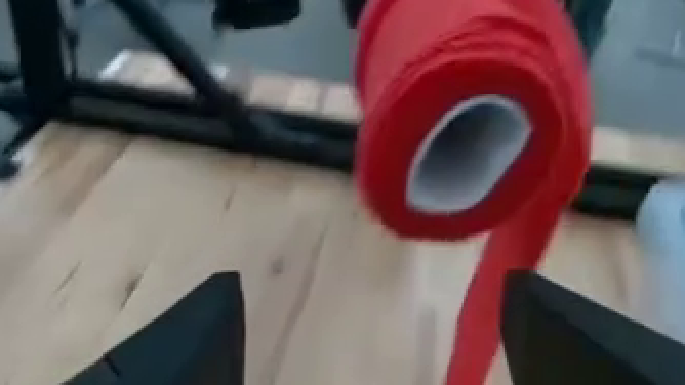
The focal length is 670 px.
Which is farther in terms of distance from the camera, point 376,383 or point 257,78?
point 257,78

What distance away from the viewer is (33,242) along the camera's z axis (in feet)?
1.761

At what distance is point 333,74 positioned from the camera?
2715 millimetres

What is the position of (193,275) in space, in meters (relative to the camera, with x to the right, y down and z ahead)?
(-0.121, 0.067, 0.530)

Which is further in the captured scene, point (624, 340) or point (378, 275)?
point (378, 275)

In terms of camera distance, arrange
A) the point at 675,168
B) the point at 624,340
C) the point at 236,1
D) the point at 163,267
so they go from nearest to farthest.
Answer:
the point at 624,340 < the point at 236,1 < the point at 163,267 < the point at 675,168

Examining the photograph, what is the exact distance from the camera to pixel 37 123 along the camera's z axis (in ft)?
2.247

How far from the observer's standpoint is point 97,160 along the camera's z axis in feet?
2.101

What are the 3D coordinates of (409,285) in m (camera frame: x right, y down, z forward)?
(0.054, 0.077, 0.548)

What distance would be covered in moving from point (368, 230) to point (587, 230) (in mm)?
213

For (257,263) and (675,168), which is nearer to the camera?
(257,263)

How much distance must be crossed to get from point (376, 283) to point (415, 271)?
3.9cm

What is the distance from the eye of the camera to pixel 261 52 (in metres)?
2.802

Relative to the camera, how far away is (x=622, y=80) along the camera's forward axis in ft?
9.522

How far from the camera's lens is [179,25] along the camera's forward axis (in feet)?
9.453

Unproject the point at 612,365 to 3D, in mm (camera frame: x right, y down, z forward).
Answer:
(30, 20, 75)

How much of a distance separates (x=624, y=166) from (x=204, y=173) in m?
0.437

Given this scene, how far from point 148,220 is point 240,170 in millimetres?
114

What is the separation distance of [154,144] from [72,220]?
5.42 inches

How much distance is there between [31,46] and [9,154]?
0.366 feet

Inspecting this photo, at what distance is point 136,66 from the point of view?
0.804 m

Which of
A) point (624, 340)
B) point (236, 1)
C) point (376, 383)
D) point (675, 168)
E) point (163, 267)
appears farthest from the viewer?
point (675, 168)

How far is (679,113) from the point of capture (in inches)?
106.18
